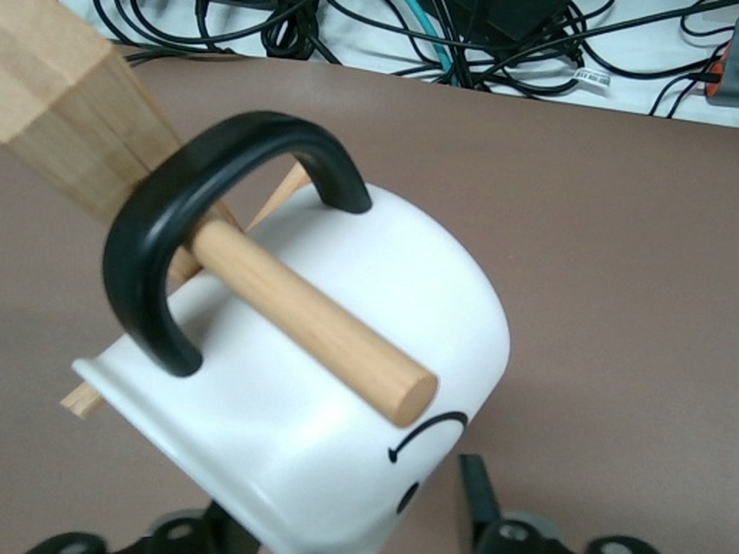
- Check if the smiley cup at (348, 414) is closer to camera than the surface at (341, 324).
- no
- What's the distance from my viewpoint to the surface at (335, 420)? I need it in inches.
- Around 4.9 in.
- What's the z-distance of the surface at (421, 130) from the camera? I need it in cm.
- 48.2 cm, roughly.
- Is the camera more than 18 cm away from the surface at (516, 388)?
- yes
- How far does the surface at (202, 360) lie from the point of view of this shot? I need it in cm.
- 12.5 cm or so.
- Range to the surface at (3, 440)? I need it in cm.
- Close to 41.9 cm.
